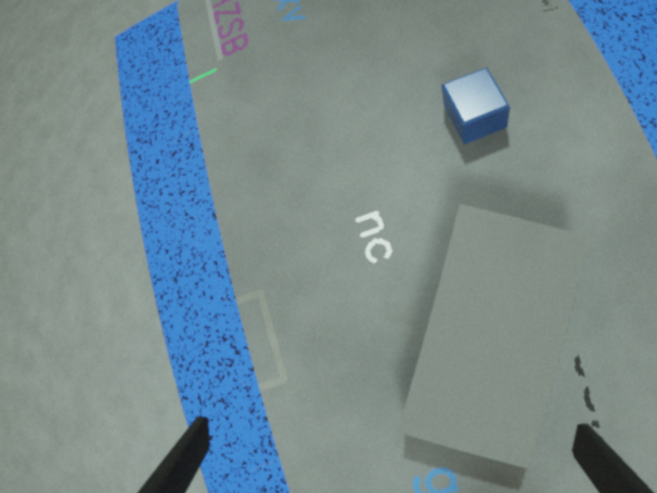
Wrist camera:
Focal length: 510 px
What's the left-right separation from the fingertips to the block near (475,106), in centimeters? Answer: I need to move sideways to line up with the block near (475,106), and the move is 4.4 cm to the right.
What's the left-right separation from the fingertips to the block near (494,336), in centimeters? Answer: I need to move sideways to line up with the block near (494,336), and the move is 4.5 cm to the right.
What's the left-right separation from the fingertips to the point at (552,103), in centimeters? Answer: I need to move sideways to line up with the point at (552,103), and the move is 9.0 cm to the right.
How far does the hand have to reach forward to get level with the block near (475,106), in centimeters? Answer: Ignoring sideways offset, the block near (475,106) is ahead of the fingertips along the gripper's pointing direction by 12.8 cm.
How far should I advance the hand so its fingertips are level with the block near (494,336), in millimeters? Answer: In the pointing direction, the distance still to close between the jaws and the block near (494,336) is 87 mm.
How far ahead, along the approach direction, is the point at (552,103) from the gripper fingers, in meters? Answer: The point at (552,103) lies ahead of the gripper tips, along the gripper axis, by 0.147 m.
